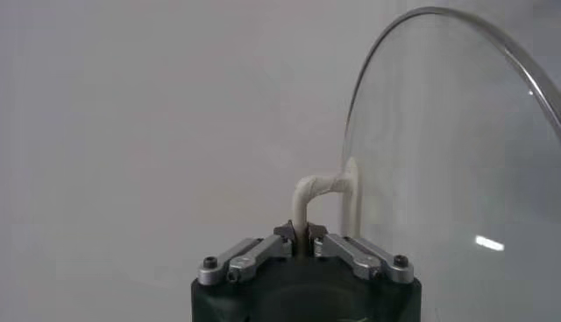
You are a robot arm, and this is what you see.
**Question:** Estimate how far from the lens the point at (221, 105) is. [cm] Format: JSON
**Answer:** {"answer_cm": 54.8}

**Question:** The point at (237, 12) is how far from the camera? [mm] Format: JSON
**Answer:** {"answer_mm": 519}

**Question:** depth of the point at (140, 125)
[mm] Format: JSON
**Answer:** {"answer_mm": 557}

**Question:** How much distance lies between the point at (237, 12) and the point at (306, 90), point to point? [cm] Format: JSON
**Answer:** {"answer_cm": 18.7}

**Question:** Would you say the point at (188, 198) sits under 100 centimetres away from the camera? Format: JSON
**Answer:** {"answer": true}

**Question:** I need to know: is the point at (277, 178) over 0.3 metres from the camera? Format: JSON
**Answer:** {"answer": true}

